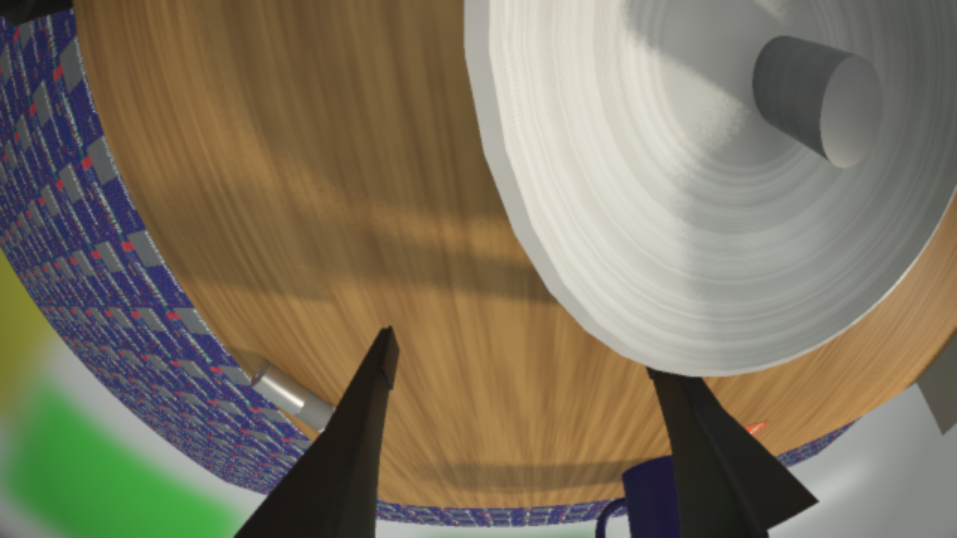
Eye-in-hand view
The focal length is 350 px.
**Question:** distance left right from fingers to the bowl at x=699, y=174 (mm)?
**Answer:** 50 millimeters to the right

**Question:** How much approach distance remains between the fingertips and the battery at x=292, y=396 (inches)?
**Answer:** 0.2 inches

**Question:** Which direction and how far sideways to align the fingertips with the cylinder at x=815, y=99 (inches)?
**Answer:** 2.4 inches to the right

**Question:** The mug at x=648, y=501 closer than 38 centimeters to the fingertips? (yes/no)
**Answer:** yes

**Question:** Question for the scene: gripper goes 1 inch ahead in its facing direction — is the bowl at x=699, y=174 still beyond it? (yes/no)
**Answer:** no

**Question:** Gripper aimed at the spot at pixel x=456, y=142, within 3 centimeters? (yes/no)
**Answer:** no

